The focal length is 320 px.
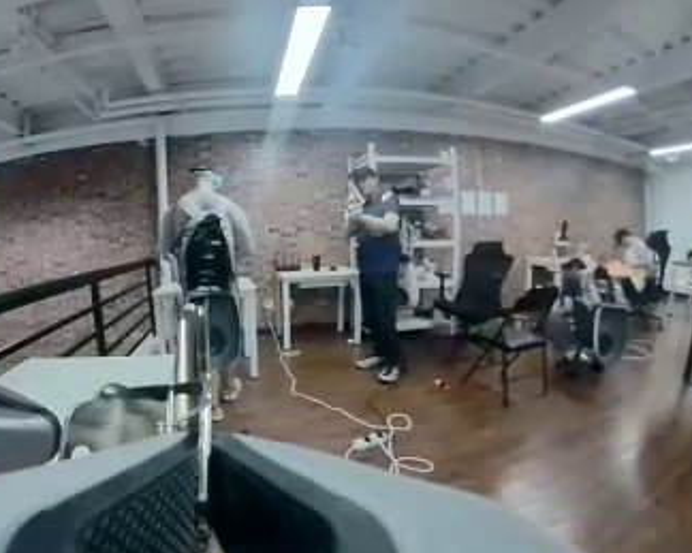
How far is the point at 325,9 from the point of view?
1.516 m

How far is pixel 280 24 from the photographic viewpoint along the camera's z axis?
2.321 m

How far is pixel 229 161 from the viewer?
3.235 metres

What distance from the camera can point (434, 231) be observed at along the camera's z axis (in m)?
3.718

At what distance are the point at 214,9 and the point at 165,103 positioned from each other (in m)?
1.083

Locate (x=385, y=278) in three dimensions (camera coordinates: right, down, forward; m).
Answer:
(0.299, 0.016, 2.571)

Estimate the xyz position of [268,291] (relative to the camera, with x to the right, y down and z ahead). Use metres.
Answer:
(-0.842, 0.169, 3.513)

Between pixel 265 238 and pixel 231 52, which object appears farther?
pixel 265 238

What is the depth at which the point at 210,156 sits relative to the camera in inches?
124.15

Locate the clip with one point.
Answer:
(191, 342)

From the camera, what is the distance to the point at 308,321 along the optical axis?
12.244 ft

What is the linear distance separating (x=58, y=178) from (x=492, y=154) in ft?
17.957

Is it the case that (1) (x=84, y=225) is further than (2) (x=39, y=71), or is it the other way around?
(1) (x=84, y=225)

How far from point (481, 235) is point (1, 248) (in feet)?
19.817

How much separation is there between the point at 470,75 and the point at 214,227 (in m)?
3.516

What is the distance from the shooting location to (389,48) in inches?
118.25

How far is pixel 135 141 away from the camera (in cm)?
283.2
